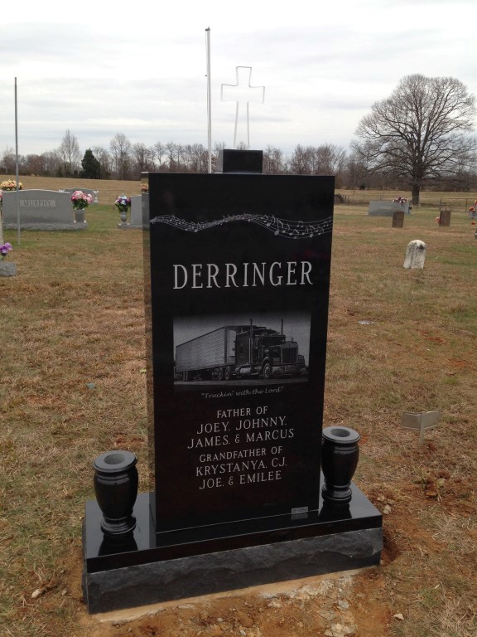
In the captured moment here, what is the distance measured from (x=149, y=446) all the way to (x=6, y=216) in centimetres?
1612

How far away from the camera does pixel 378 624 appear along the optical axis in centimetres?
267

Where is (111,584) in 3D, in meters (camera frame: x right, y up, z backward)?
(-0.61, -1.28, -2.68)

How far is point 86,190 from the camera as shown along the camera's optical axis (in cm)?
3209

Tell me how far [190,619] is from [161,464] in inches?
29.0

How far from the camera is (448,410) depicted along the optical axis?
5.09 meters

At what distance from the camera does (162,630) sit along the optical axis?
8.53ft

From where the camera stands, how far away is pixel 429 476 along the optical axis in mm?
3934

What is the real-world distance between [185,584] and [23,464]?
1740mm

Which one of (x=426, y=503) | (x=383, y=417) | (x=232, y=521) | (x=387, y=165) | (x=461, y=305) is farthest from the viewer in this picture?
(x=387, y=165)

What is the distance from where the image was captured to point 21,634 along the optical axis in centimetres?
255

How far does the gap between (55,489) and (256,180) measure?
8.01 feet

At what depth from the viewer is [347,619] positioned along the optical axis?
269 centimetres

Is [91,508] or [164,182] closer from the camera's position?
[164,182]

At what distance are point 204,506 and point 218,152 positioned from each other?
182cm

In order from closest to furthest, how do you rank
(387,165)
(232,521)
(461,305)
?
(232,521)
(461,305)
(387,165)

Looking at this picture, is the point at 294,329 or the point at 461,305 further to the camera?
the point at 461,305

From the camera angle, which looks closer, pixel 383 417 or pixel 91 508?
pixel 91 508

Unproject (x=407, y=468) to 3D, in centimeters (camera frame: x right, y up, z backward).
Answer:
(124, -110, -407)

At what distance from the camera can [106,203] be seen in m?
35.4

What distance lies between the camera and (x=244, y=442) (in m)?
2.95

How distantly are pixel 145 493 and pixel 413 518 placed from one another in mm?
1667

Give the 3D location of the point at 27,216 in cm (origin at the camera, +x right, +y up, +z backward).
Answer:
(-672, 326, -1772)
